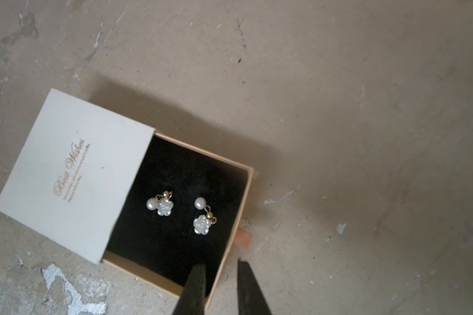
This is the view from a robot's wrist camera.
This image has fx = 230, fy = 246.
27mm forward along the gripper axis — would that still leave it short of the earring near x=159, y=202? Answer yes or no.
yes
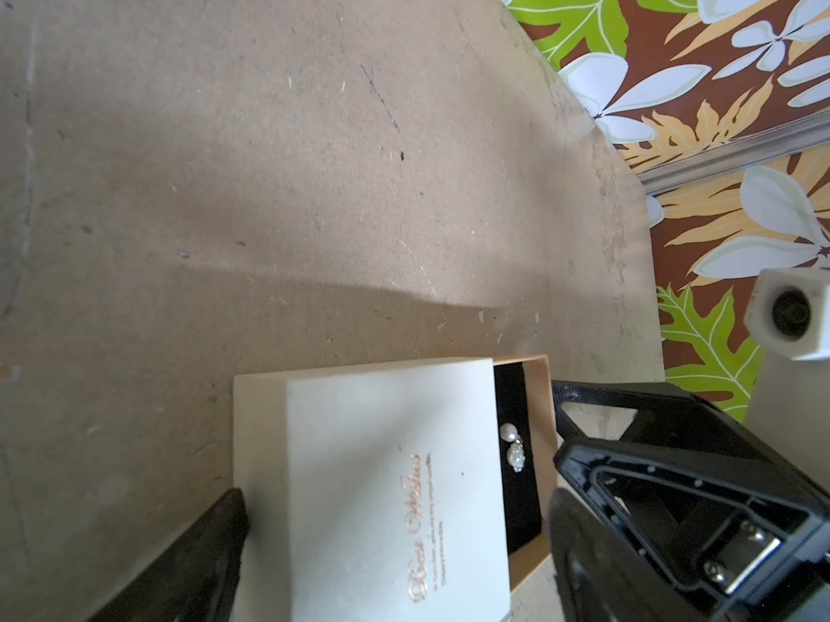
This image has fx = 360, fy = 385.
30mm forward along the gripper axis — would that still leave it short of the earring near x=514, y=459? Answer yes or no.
yes
